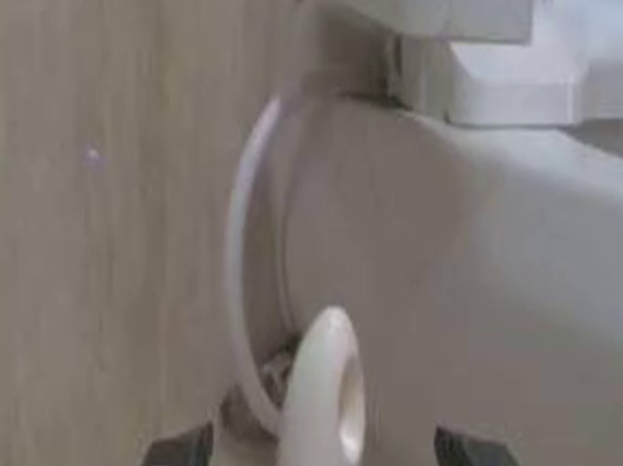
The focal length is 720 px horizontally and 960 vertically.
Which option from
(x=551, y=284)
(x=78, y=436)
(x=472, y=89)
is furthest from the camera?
(x=78, y=436)

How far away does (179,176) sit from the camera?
0.71m

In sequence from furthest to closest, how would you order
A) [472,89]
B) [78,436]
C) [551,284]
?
1. [78,436]
2. [472,89]
3. [551,284]

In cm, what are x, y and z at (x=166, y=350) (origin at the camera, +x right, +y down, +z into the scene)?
(-15.0, 8.9, 71.7)

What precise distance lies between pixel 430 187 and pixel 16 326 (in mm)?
441

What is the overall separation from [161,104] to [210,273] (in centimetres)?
13.9

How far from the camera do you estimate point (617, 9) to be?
502mm

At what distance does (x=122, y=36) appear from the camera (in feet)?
2.21

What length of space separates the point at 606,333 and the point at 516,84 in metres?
0.15

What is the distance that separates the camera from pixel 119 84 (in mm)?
678

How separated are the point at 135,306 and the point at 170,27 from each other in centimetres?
21.0

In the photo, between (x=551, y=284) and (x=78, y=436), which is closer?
(x=551, y=284)

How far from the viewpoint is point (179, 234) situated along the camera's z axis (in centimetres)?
71.1

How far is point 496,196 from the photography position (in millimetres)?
360

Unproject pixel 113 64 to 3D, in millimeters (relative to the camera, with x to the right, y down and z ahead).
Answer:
(-192, -121, 674)

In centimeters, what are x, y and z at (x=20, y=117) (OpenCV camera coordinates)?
(-27.2, -8.1, 65.2)

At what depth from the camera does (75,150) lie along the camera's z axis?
2.196 ft

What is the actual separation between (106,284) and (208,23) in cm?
21.8

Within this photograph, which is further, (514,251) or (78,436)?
(78,436)

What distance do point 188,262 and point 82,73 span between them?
0.563ft

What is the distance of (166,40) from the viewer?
27.11 inches

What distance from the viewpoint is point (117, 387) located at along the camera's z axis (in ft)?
2.31
